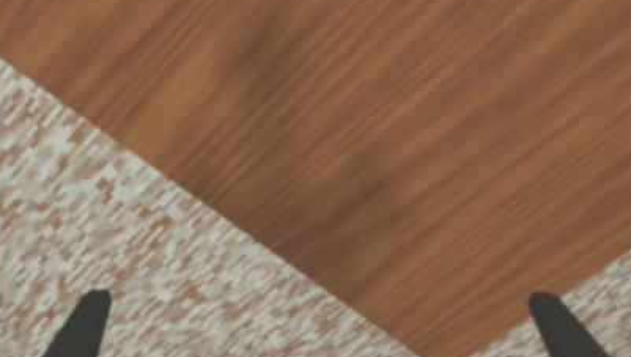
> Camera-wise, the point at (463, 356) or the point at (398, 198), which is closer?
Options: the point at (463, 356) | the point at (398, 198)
the point at (398, 198)
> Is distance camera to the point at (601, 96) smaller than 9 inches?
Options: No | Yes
No
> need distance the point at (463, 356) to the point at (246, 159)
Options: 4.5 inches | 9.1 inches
9.1 inches
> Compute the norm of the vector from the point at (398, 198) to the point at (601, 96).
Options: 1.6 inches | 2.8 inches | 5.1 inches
5.1 inches
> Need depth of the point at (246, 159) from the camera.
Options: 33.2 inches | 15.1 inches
15.1 inches
